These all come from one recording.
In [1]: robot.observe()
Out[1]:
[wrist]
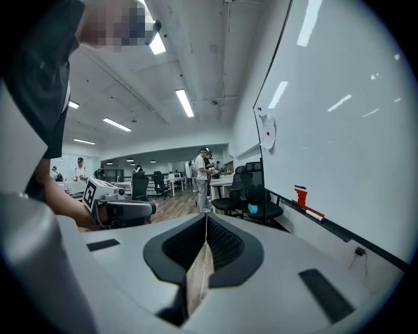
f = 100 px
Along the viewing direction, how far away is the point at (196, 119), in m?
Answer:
3.73 m
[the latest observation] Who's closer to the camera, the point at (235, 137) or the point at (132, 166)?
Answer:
the point at (235, 137)
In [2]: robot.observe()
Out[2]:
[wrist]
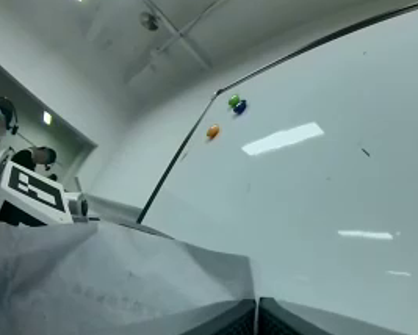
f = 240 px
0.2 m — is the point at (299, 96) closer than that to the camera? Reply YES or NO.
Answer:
NO
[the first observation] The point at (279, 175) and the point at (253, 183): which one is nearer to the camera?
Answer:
the point at (279, 175)
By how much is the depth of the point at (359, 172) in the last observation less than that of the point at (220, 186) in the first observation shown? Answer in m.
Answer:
1.93 m
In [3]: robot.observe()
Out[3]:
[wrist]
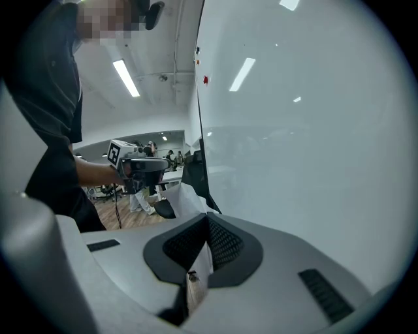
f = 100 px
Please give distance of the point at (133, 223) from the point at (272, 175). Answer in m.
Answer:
2.30 m
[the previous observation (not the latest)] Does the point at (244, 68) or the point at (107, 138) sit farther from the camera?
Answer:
the point at (107, 138)
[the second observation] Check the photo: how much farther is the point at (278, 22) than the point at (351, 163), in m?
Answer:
1.42 m
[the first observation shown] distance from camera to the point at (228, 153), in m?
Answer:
4.34 m
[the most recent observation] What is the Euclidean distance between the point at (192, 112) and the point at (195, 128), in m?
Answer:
0.53 m
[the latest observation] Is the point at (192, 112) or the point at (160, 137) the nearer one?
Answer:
the point at (192, 112)
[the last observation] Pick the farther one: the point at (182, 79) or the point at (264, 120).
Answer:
the point at (182, 79)
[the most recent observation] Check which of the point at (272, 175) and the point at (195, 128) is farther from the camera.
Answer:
the point at (195, 128)
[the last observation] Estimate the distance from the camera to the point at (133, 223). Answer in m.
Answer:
1.46 m
